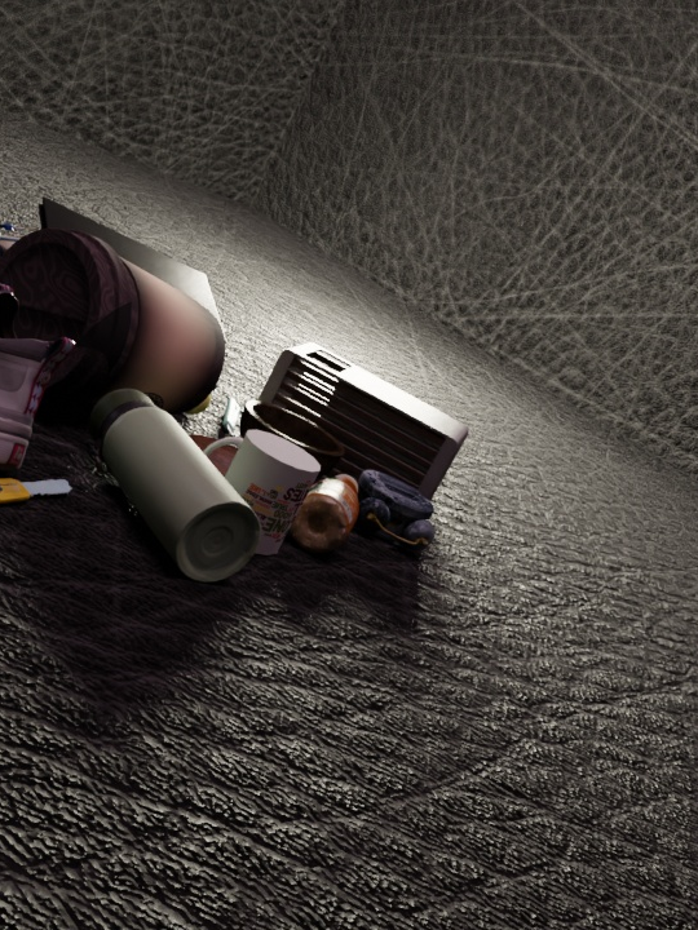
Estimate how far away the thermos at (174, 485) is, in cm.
102.8
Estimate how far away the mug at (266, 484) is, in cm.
108.3
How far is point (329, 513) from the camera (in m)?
1.164
